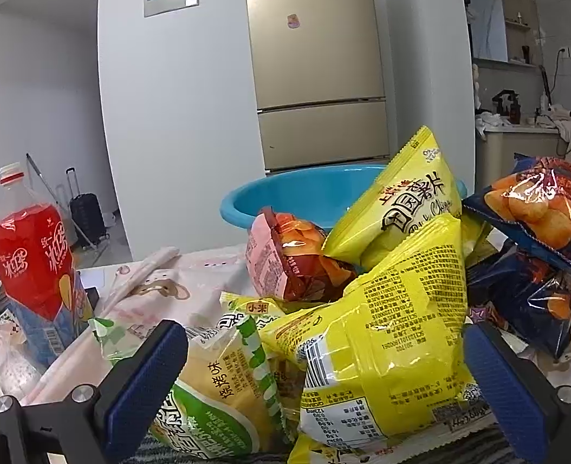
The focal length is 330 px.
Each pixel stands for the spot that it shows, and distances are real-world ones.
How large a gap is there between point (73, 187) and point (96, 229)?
523 mm

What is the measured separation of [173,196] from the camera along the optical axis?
6.171 feet

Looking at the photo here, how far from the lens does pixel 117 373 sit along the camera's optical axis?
76 mm

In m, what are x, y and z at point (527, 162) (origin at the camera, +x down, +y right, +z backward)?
(-0.060, 0.206, -0.226)

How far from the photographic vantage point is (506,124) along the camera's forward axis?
138.4cm

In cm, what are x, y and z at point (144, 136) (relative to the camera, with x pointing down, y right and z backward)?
(-53.8, -82.3, -174.7)

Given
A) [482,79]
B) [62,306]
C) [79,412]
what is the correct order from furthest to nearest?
[482,79], [62,306], [79,412]

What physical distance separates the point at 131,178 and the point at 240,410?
6.383 ft

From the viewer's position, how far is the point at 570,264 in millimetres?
169

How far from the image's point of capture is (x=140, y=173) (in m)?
1.818

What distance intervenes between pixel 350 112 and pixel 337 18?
40.7cm

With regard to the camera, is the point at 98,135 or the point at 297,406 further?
the point at 98,135

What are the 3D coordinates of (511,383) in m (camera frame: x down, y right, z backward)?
(0.040, 0.057, -0.065)

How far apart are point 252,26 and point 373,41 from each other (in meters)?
0.494

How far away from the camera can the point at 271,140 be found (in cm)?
130.1

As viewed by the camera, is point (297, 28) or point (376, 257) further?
point (297, 28)

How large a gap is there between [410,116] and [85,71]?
358.9 centimetres

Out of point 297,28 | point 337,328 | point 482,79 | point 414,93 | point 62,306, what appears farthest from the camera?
point 482,79

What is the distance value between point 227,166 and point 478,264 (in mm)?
1717

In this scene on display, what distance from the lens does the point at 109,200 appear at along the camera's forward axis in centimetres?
366.8

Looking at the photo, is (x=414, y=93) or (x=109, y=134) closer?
(x=414, y=93)

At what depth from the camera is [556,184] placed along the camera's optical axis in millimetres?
182

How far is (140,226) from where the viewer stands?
1928 mm
